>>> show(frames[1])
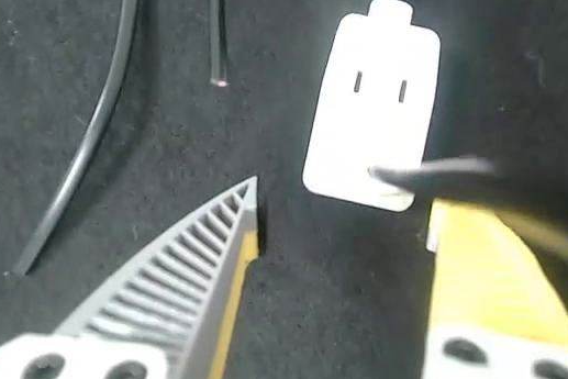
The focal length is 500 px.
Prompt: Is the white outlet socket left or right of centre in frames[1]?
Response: right

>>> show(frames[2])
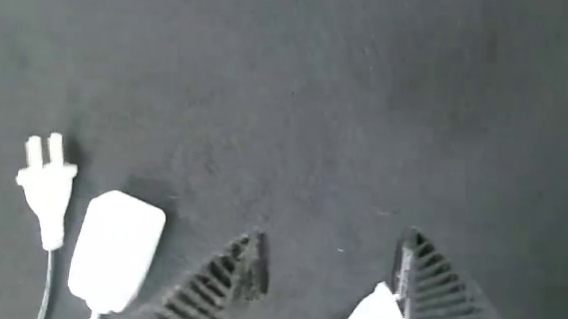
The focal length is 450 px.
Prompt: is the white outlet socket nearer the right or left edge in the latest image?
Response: left

